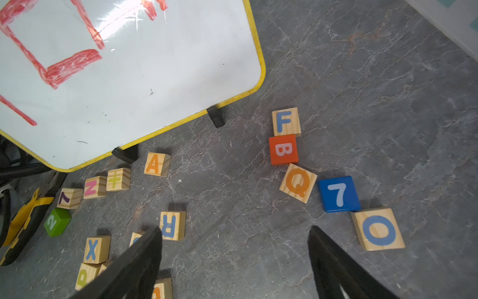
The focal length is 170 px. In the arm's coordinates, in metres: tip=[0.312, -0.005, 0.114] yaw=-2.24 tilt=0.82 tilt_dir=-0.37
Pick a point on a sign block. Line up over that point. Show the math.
Sign block: at (339, 196)
Where the gripper would land: (263, 221)
Gap right in the picture ≈ 0.077 m
Gap up in the picture ≈ 0.025 m
Picture right, in the arm's axes = (cos(yaw), sin(yaw)) = (cos(-2.24), sin(-2.24)) = (-0.620, -0.784)
Picture up, in the arm's axes = (-sin(yaw), cos(yaw)) = (0.784, -0.620)
Move = gap right × picture right + gap up × picture up = 0.077 × (-0.620, -0.784) + 0.025 × (0.784, -0.620) = (-0.028, -0.076) m
New position = tip + move = (0.312, -0.005) + (-0.028, -0.076) = (0.284, -0.081) m
Distance to move = √((-0.028)² + (-0.076)²) = 0.081 m
Lined up already (within 0.02 m)? 0.081 ≥ 0.02, so no
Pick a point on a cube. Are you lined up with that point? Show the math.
Cube: at (58, 219)
Where the gripper would land: (263, 221)
Gap right in the picture ≈ -0.325 m
Gap up in the picture ≈ -0.008 m
Picture right, in the arm's axes = (cos(yaw), sin(yaw)) = (cos(-2.24), sin(-2.24)) = (-0.620, -0.784)
Picture up, in the arm's axes = (-sin(yaw), cos(yaw)) = (0.784, -0.620)
Move = gap right × picture right + gap up × picture up = -0.325 × (-0.620, -0.784) + (-0.008) × (0.784, -0.620) = (0.195, 0.260) m
New position = tip + move = (0.312, -0.005) + (0.195, 0.260) = (0.507, 0.255) m
Distance to move = √(0.195² + 0.260²) = 0.325 m
Lined up (within 0.02 m)? 0.325 ≥ 0.02, so no
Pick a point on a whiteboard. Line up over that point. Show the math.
Whiteboard: at (165, 62)
Where the gripper would land: (263, 221)
Gap right in the picture ≈ -0.094 m
Gap up in the picture ≈ 0.161 m
Picture right, in the arm's axes = (cos(yaw), sin(yaw)) = (cos(-2.24), sin(-2.24)) = (-0.620, -0.784)
Picture up, in the arm's axes = (-sin(yaw), cos(yaw)) = (0.784, -0.620)
Move = gap right × picture right + gap up × picture up = -0.094 × (-0.620, -0.784) + 0.161 × (0.784, -0.620) = (0.185, -0.026) m
New position = tip + move = (0.312, -0.005) + (0.185, -0.026) = (0.497, -0.031) m
Distance to move = √(0.185² + (-0.026)²) = 0.187 m
Lined up already (within 0.02 m)? 0.187 ≥ 0.02, so no
